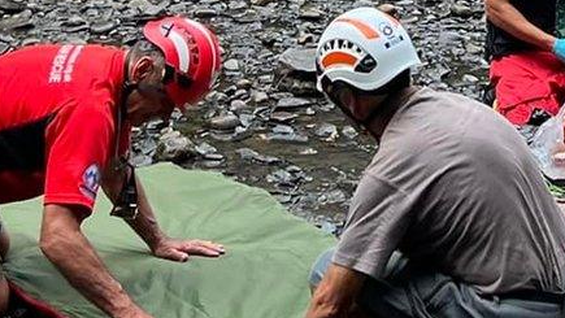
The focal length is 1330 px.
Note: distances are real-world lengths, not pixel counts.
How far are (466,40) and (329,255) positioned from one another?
13.5ft

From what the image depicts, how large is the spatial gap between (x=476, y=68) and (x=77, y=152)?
3858 mm

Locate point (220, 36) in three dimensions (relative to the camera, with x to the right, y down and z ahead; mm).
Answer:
(-408, -801, 8720)

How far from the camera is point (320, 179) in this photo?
681 cm

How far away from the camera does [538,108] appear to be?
6.79m

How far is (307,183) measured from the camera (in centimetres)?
676

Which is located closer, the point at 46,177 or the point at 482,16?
the point at 46,177

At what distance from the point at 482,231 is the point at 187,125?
3.49 metres

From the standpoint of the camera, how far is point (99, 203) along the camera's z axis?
20.7ft

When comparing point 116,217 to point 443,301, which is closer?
point 443,301

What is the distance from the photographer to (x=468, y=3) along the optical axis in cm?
919

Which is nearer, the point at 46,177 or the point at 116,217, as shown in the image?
the point at 46,177

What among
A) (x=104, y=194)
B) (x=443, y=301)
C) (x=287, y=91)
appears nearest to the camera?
(x=443, y=301)

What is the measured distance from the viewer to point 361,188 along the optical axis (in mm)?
4162

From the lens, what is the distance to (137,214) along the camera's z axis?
5588 millimetres

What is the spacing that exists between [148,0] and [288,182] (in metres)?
2.97

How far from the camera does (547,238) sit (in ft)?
14.1

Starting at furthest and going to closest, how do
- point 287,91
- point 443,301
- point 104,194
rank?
point 287,91 → point 104,194 → point 443,301

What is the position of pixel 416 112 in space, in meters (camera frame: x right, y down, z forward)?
(0.43, -0.15, 4.21)

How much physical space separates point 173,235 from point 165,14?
10.8 feet

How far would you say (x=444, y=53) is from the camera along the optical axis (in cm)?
837

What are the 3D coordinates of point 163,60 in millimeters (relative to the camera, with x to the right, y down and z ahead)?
(-438, -363, 4904)

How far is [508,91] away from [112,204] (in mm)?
2250
